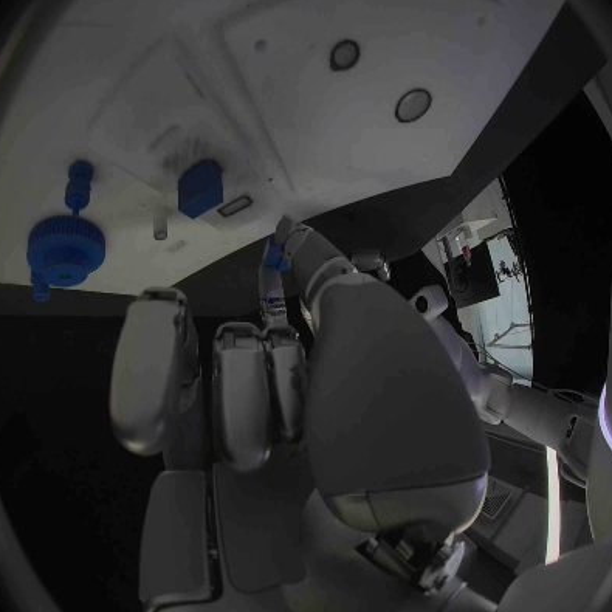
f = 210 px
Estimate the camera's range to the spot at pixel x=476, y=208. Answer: ~1098 millimetres
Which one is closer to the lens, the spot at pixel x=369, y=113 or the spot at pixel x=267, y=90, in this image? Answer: the spot at pixel x=267, y=90
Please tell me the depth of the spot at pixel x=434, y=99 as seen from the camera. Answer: ~81 millimetres
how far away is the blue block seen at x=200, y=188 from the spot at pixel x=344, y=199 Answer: ~134 millimetres
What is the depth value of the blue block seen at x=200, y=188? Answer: ~90 millimetres
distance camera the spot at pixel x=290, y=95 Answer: ~75 millimetres
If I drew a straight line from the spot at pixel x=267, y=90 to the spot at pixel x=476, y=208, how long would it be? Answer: ~1654 millimetres
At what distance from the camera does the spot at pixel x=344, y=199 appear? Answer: ~185 millimetres
